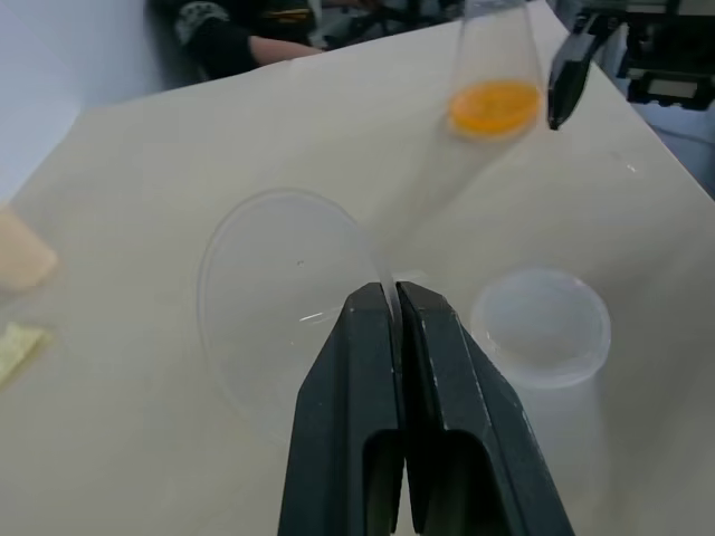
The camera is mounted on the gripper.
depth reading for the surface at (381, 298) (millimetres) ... 80
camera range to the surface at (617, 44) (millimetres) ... 228
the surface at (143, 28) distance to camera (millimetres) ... 907
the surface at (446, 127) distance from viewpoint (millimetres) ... 469
